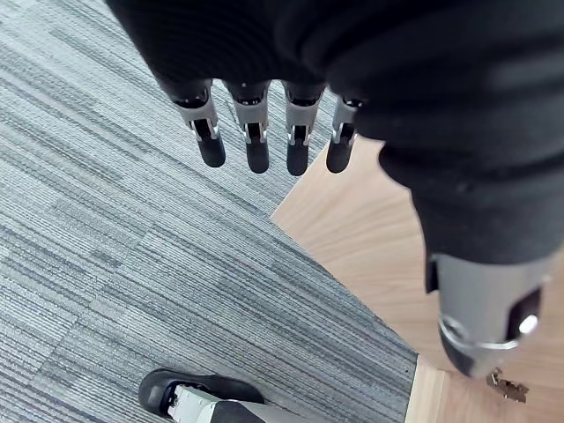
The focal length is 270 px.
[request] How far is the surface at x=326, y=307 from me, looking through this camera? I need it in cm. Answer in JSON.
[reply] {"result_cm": 54.0}
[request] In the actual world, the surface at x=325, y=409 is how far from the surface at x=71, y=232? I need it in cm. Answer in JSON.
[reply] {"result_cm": 52.6}
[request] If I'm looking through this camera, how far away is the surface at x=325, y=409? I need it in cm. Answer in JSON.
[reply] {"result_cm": 47.7}
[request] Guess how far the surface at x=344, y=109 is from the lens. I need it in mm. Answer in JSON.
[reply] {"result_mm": 133}
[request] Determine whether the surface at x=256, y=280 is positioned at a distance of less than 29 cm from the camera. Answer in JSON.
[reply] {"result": false}
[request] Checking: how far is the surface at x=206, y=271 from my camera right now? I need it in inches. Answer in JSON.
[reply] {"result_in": 19.2}
